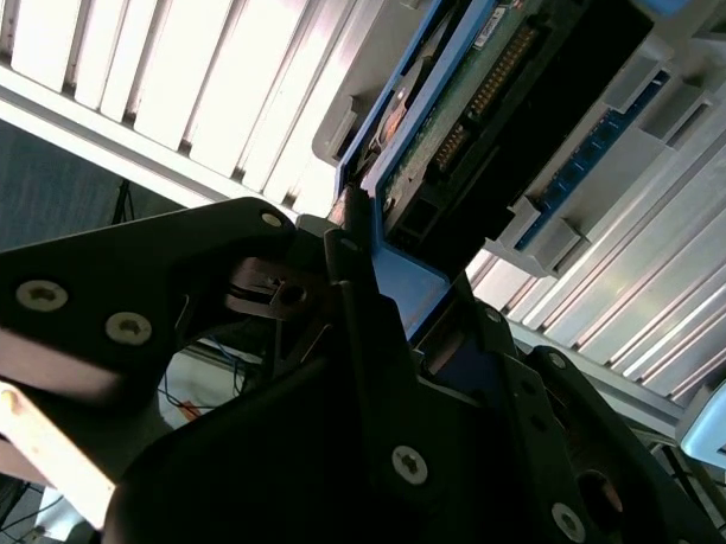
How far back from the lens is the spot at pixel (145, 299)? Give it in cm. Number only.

7.4

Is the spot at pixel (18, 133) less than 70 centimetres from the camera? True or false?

false

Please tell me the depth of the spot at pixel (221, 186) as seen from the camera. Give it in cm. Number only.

33.8

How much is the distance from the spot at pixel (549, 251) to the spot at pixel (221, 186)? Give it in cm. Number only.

24.2

